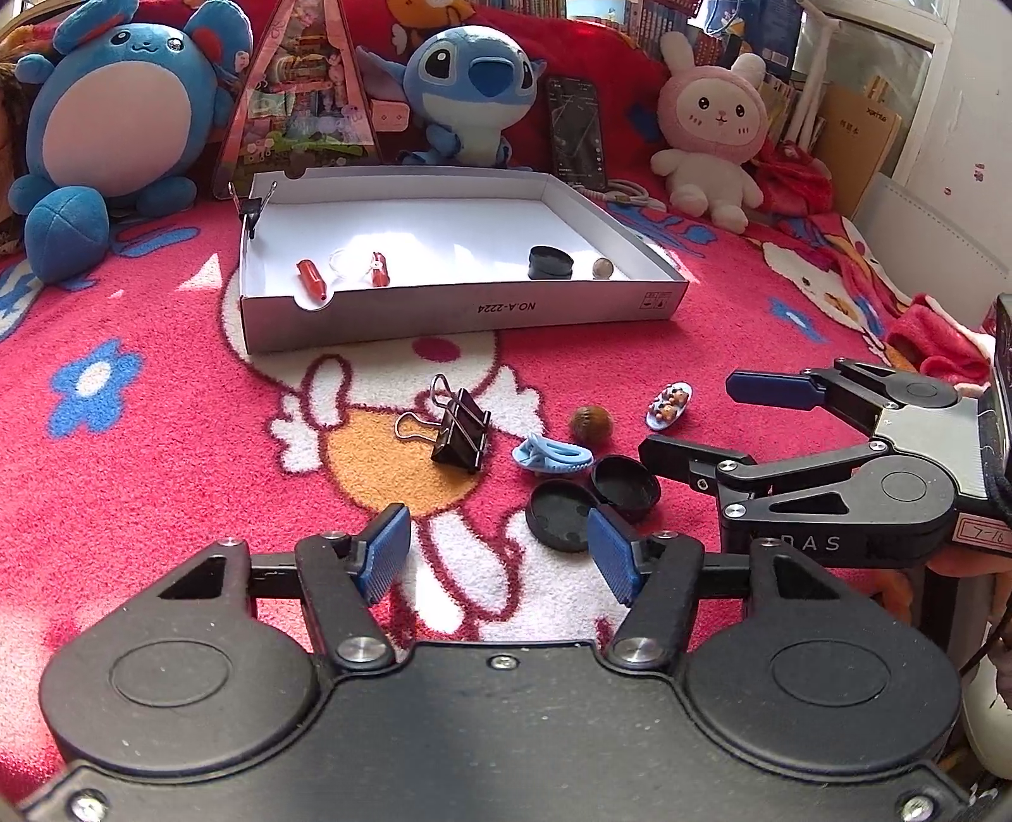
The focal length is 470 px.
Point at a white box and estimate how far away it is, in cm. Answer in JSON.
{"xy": [455, 235], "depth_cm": 36.9}
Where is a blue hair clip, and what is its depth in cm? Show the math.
Pixel: (543, 454)
Edge pixels: (515, 447), (586, 467)
Size in pixels = sqrt((586 - 515)**2 + (467 - 447)**2) = 74 px
True size ~ 3.4 cm
Depth = focal length * true size / size in pixels = 470 * 3.4 / 74 = 21.6 cm
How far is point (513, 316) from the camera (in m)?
0.279
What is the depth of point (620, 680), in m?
0.053
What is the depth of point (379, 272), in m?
0.283
